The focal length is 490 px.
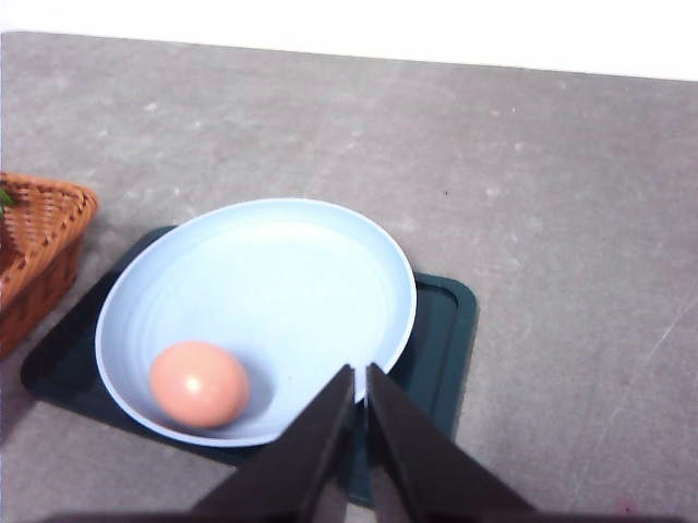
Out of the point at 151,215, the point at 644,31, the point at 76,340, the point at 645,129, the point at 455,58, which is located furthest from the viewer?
the point at 455,58

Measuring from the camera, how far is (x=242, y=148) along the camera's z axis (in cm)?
51.2

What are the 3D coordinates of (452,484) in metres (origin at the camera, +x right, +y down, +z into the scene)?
(0.014, 0.032, 0.071)

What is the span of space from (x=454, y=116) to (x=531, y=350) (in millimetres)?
315

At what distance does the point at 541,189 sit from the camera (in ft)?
1.436

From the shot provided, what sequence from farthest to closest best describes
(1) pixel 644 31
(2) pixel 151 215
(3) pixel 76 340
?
(1) pixel 644 31 > (2) pixel 151 215 > (3) pixel 76 340

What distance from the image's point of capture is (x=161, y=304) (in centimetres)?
34.0

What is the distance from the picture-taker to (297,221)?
15.07 inches

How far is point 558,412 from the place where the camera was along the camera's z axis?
28.3cm

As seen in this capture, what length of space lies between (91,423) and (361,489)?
0.164m

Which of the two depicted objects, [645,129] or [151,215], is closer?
[151,215]

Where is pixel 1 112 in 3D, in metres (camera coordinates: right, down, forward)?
(-0.433, -0.179, 0.598)

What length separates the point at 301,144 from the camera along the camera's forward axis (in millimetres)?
514

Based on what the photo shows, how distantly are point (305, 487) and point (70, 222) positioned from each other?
323 mm

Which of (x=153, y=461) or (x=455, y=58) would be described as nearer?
(x=153, y=461)

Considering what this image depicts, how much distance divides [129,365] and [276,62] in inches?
19.68

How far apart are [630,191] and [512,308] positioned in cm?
18.4

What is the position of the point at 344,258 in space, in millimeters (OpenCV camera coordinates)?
(-11, -1, 363)

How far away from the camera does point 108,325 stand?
1.016ft

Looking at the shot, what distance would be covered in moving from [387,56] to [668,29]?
1.080 feet

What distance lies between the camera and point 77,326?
1.113 feet

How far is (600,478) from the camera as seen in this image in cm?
25.5

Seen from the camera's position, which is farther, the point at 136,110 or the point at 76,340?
the point at 136,110
